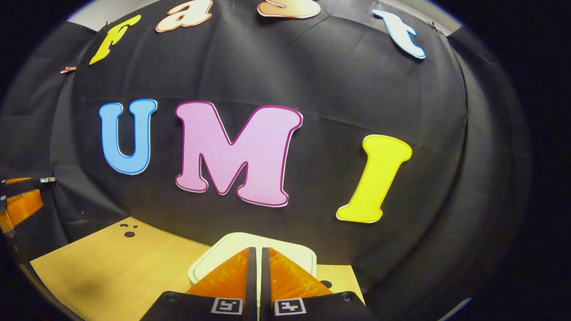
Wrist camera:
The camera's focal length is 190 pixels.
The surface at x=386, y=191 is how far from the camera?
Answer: ~469 mm
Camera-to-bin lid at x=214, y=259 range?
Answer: ~262 mm
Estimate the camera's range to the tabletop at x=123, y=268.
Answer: ~311 mm
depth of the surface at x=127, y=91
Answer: ~402 mm
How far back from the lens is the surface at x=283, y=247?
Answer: ~342 mm
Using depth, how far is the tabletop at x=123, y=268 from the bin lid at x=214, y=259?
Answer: ~457 mm
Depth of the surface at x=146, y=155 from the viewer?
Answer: ~464 mm
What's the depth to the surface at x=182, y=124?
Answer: ~444 mm
